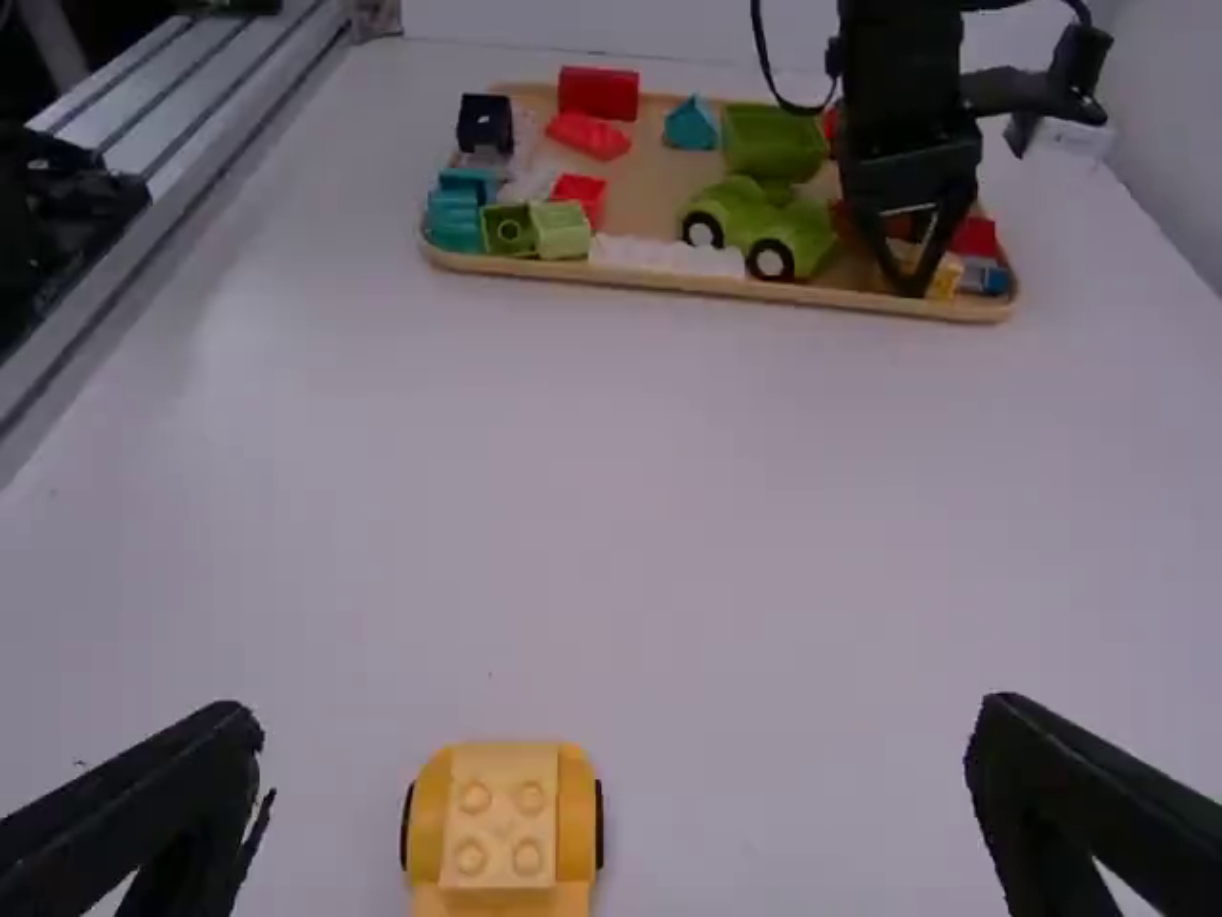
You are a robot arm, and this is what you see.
1. Taking image rows numbered from the bottom, is the row of the pale yellow block at column 503, row 784 minus the row of the green vehicle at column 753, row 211 positive or negative?
Negative.
2. If the green block at column 562, row 228 and the green vehicle were accidentally swapped, on which side of the green block at column 562, row 228 would the green vehicle then be, right or left?
Left.
3. In a horizontally mirrored copy of this shot, the pale yellow block at column 503, row 784 sits on which side of the green vehicle, left or right?
Right.
4. Making a collage where they overlap and the real depth order is kept, which of the green vehicle or the pale yellow block at column 503, row 784 goes in front?
The pale yellow block.
